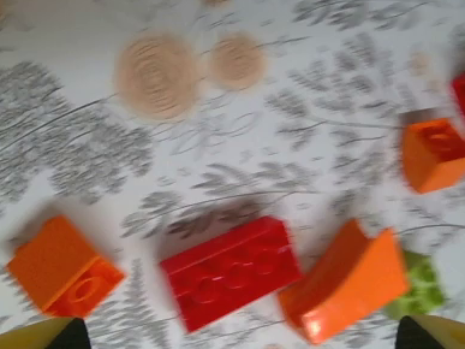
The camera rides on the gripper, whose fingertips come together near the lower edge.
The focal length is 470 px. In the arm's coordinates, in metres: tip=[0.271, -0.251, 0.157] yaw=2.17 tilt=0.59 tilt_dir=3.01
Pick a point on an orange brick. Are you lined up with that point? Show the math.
Orange brick: pixel (65, 277)
Where the gripper would land: (119, 234)
Error right in the image ≈ -0.027 m
Error up in the image ≈ -0.011 m
Image right, in the arm's axes = (cos(yaw), sin(yaw)) = (cos(2.17), sin(2.17)) = (-0.564, 0.826)
Image up, in the arm's axes = (-sin(yaw), cos(yaw)) = (-0.826, -0.564)
Move = error right × image right + error up × image up = -0.027 × (-0.564, 0.826) + (-0.011) × (-0.826, -0.564) = (0.024, -0.016) m
Target = tip + move = (0.271, -0.251) + (0.024, -0.016) = (0.295, -0.267) m
Distance to move = √(0.024² + (-0.016)²) = 0.029 m
Lined up (within 0.02 m)? 0.029 ≥ 0.02, so no
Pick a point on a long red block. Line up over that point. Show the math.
Long red block: pixel (246, 262)
Where the gripper would land: (119, 234)
Error right in the image ≈ 0.055 m
Error up in the image ≈ -0.015 m
Image right, in the arm's axes = (cos(yaw), sin(yaw)) = (cos(2.17), sin(2.17)) = (-0.564, 0.826)
Image up, in the arm's axes = (-sin(yaw), cos(yaw)) = (-0.826, -0.564)
Move = error right × image right + error up × image up = 0.055 × (-0.564, 0.826) + (-0.015) × (-0.826, -0.564) = (-0.019, 0.054) m
Target = tip + move = (0.271, -0.251) + (-0.019, 0.054) = (0.252, -0.197) m
Distance to move = √((-0.019)² + 0.054²) = 0.057 m
Already lined up (within 0.02 m)? 0.057 ≥ 0.02, so no
